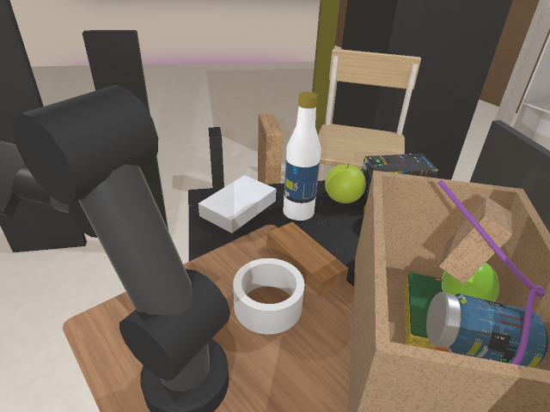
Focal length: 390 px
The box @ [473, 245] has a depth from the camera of 43.7 cm.
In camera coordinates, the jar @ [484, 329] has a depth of 38.3 cm.
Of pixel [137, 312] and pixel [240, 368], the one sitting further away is pixel [240, 368].
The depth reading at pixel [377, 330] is 33.5 cm.
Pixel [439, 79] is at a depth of 201.9 cm.
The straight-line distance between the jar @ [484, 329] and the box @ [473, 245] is 9.5 cm.
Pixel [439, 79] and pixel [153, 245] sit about 204.4 cm from each other.
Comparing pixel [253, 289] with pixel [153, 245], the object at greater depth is pixel [253, 289].
